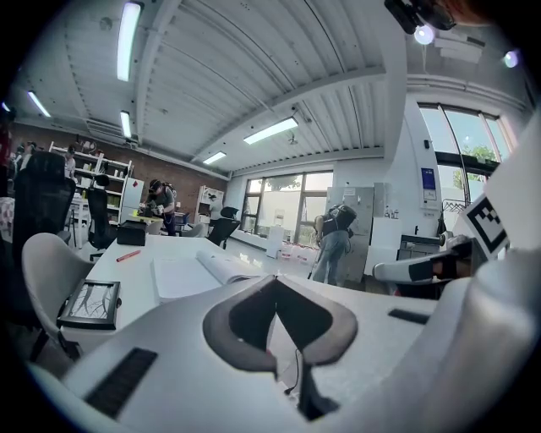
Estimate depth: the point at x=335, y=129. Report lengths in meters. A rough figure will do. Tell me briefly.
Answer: Seen from the camera, the point at x=335, y=129 lies at a depth of 2.06 m.
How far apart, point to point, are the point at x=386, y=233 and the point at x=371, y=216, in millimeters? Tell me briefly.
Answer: Taking depth into account, the point at x=386, y=233 and the point at x=371, y=216 are 404 mm apart.
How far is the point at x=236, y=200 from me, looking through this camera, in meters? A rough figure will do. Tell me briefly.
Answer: Along the camera's viewing axis, the point at x=236, y=200 is 4.89 m out.
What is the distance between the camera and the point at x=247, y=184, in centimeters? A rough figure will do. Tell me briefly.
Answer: Measured from the camera, the point at x=247, y=184 is 496 cm away.
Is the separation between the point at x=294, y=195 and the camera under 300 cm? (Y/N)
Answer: N.
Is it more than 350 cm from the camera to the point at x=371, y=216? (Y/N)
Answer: N.
